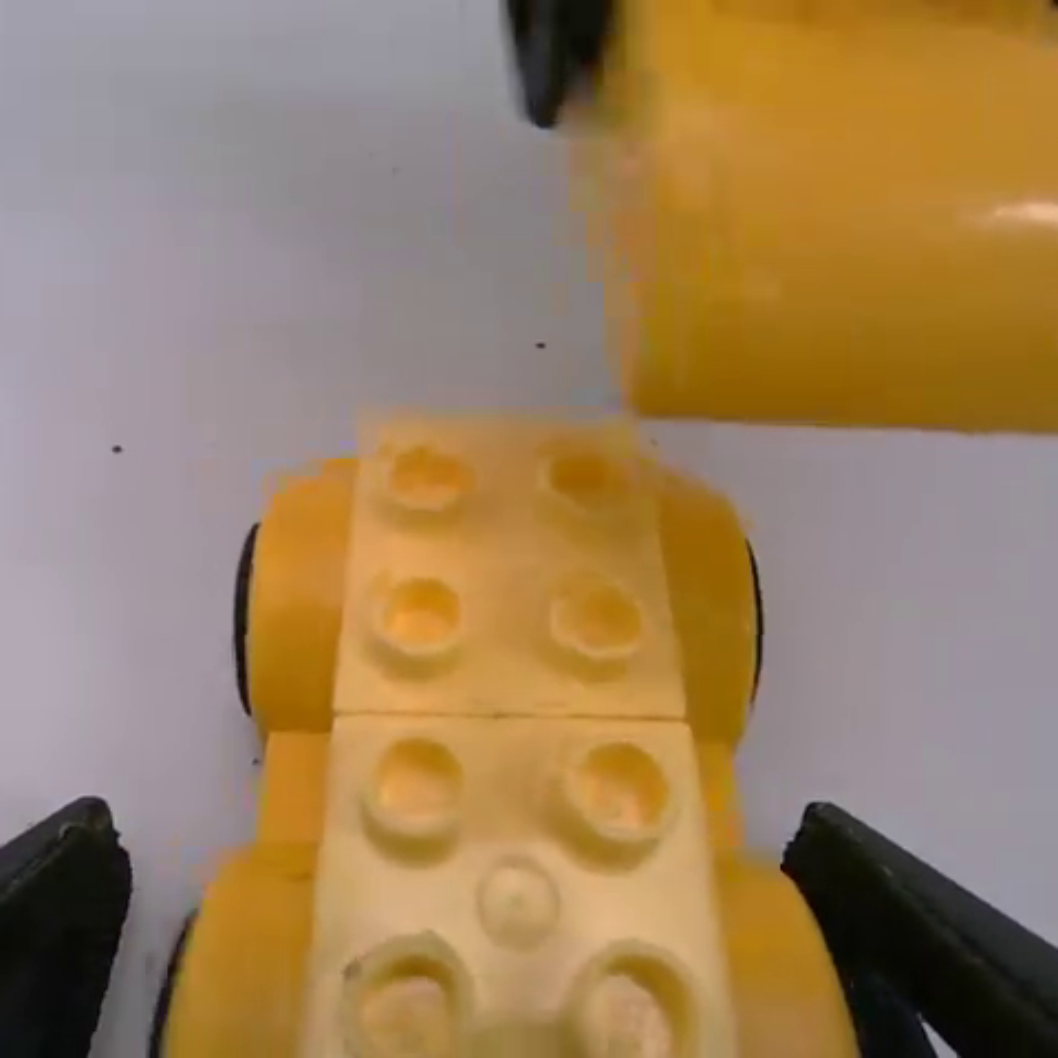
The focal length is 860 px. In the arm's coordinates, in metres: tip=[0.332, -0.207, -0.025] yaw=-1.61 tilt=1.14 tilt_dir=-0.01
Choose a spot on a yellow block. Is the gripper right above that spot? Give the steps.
Yellow block: pixel (519, 891)
Spot straight below the gripper: (450, 849)
Gap right in the image ≈ 0.006 m
Gap up in the image ≈ -0.012 m
Image right, in the arm's axes = (cos(yaw), sin(yaw)) = (cos(-1.61), sin(-1.61)) = (-0.039, -0.999)
Image up, in the arm's axes = (-sin(yaw), cos(yaw)) = (0.999, -0.039)
Move = gap right × image right + gap up × image up = 0.006 × (-0.039, -0.999) + (-0.012) × (0.999, -0.039) = (-0.012, -0.006) m
Goal = tip + move = (0.332, -0.207) + (-0.012, -0.006) = (0.320, -0.213) m
Distance to move = √((-0.012)² + (-0.006)²) = 0.013 m
Lined up (within 0.02 m)? 0.013 < 0.02, so yes
